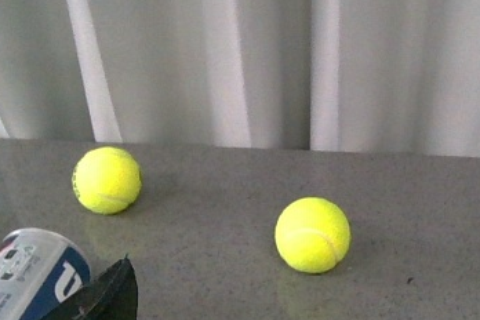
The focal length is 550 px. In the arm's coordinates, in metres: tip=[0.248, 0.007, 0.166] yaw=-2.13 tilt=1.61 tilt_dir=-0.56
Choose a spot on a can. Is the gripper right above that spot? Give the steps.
Can: pixel (37, 269)
Spot straight below the gripper: below the picture
Gap right in the picture: about -0.219 m
Gap up in the picture: about 0.245 m
Picture right, in the arm's axes = (cos(yaw), sin(yaw)) = (cos(-2.13), sin(-2.13)) = (-0.531, -0.848)
Picture up, in the arm's axes = (-sin(yaw), cos(yaw)) = (0.848, -0.531)
Move = gap right * picture right + gap up * picture up = -0.219 * (-0.531, -0.848) + 0.245 * (0.848, -0.531) = (0.324, 0.056) m
Target = tip + move = (0.248, 0.007) + (0.324, 0.056) = (0.572, 0.063) m
Distance to move = sqrt(0.324^2 + 0.056^2) = 0.329 m
Lined up (within 0.02 m)? 0.329 >= 0.02, so no
